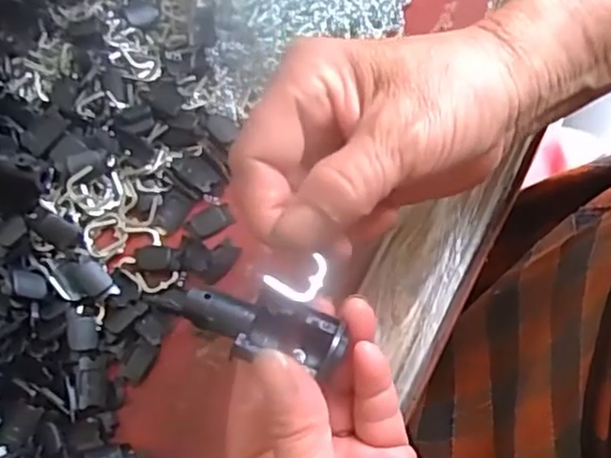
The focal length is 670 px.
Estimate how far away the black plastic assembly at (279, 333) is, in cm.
21.8
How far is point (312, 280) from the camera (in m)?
0.203
